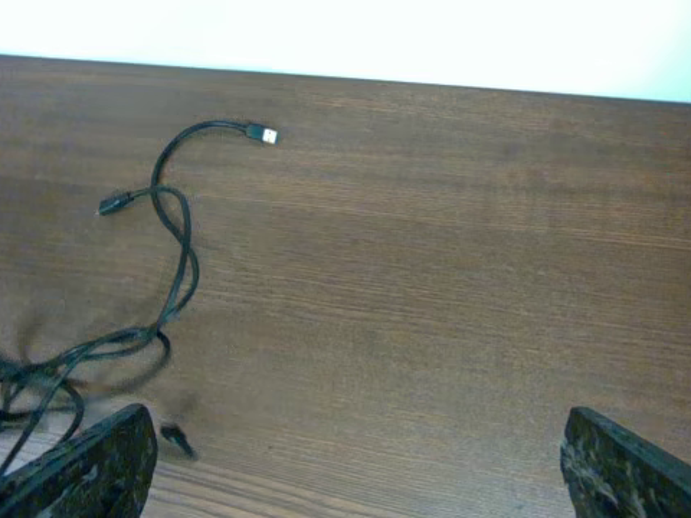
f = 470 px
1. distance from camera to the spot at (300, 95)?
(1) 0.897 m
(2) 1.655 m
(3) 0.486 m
3
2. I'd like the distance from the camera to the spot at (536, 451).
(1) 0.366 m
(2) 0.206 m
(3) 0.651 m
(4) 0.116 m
1
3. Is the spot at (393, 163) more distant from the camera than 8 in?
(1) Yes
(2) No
1
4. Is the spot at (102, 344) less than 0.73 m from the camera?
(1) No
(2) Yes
2
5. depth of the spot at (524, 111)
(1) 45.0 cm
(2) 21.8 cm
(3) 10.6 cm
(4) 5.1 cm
1
